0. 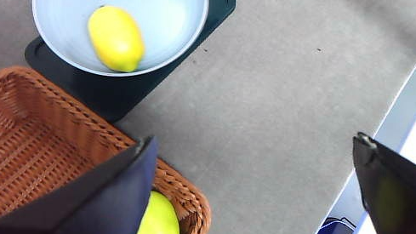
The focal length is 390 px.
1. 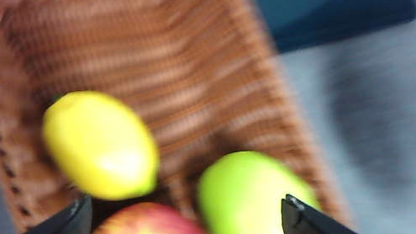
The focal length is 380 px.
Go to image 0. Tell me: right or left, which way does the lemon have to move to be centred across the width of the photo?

Right.

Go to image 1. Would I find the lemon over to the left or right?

Left.

